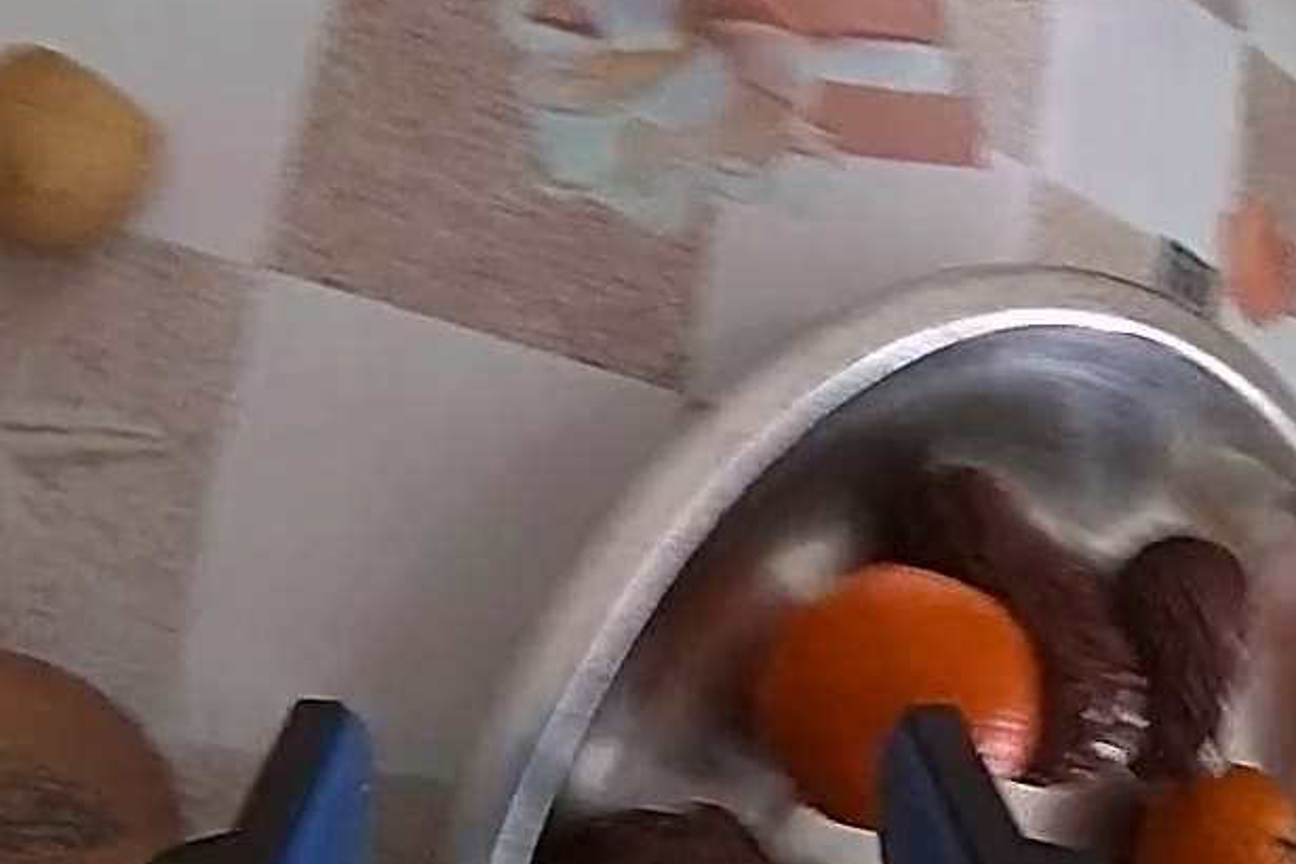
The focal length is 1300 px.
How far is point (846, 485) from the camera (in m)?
0.202
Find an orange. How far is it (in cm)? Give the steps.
Location: (888, 641)
Edges: (758, 737), (1028, 640)
Apparent size = sqrt((1028 - 758)^2 + (737 - 640)^2) = 287 px
Physical size ≈ 4.2 cm
Distance = focal length * physical size / apparent size = 1300 * 4.2 / 287 = 19.0 cm
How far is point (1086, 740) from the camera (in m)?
0.191
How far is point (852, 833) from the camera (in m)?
0.204
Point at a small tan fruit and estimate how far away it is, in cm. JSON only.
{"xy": [45, 156], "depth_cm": 13.9}
